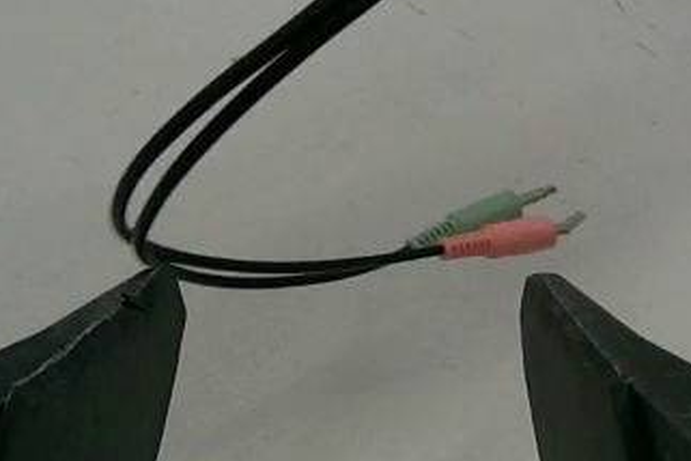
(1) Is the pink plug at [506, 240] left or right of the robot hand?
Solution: right
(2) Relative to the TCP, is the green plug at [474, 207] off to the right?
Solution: Yes
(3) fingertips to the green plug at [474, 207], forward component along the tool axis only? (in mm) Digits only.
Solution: 158
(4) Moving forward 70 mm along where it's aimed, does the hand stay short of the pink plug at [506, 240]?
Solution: Yes
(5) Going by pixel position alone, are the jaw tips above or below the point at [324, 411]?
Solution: Above
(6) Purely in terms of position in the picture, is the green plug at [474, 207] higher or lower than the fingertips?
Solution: Higher
